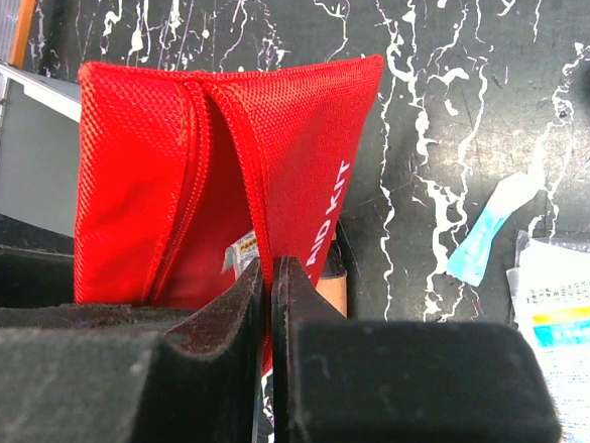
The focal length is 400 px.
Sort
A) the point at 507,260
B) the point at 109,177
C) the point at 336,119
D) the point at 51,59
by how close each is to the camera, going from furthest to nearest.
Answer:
the point at 51,59 > the point at 507,260 > the point at 336,119 > the point at 109,177

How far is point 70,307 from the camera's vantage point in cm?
12.0

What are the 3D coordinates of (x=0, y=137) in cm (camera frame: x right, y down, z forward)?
(-21.6, -6.1, 28.7)

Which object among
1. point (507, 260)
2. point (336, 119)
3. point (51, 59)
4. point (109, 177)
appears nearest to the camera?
point (109, 177)

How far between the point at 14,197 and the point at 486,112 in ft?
1.163

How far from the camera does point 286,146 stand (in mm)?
117

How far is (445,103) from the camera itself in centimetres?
25.5

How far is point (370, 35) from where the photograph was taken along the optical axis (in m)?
0.273

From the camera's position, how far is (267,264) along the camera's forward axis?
123 mm

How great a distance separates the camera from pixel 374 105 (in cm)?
27.5

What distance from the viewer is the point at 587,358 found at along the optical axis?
0.716ft

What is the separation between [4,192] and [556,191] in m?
0.389

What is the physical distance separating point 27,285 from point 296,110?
104 mm

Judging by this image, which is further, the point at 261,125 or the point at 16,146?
the point at 16,146

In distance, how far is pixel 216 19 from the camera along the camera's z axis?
326 mm

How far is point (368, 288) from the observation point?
28.9 cm

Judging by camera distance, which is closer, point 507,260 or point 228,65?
point 507,260

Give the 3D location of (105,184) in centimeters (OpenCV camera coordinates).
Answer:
(-4.8, -1.0, 10.0)

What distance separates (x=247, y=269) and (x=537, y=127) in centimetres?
20.6

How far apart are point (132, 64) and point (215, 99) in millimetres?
326

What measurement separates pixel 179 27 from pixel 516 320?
13.55 inches

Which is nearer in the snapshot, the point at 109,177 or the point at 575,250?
the point at 109,177

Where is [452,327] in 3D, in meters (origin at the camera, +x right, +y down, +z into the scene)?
(0.014, 0.009, 0.034)
